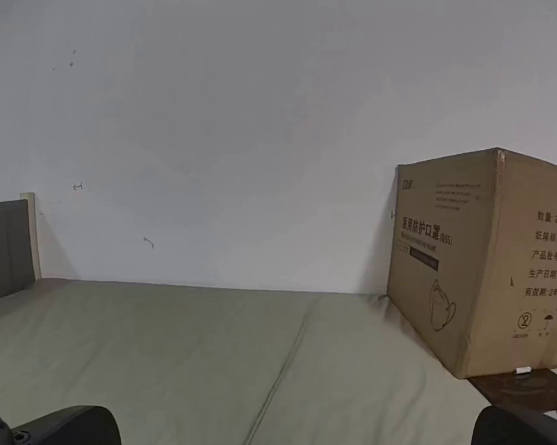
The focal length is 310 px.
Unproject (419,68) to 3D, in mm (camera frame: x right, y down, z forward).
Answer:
(537, -620, 1071)

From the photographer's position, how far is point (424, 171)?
880mm

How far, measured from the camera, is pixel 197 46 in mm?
1083

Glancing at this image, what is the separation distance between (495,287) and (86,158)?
142.1 cm

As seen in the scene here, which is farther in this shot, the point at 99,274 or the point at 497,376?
the point at 99,274

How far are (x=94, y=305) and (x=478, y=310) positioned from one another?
1.079m

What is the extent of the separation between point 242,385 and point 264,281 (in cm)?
63.1

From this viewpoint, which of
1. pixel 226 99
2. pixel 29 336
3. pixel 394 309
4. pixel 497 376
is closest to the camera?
pixel 497 376

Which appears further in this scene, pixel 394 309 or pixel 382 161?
pixel 382 161

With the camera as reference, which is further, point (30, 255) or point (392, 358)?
point (30, 255)

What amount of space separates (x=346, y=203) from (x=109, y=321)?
0.884 m

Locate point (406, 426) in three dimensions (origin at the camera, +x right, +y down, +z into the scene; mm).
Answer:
(213, 334, 416)

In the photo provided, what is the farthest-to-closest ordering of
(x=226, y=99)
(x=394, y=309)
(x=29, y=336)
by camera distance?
1. (x=226, y=99)
2. (x=394, y=309)
3. (x=29, y=336)

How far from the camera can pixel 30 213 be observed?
3.651ft

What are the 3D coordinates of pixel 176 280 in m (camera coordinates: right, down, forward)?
(-0.397, 0.219, 1.170)

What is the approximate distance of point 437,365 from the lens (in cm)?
61.5

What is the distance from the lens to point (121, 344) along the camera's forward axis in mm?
661

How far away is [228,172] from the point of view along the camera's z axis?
44.52 inches

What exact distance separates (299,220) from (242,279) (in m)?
0.305

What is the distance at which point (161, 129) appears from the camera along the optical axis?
3.663 ft

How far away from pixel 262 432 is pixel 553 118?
1.671 m

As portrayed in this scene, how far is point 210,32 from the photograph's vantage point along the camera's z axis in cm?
107.6

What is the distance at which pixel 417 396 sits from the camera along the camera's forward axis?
499mm
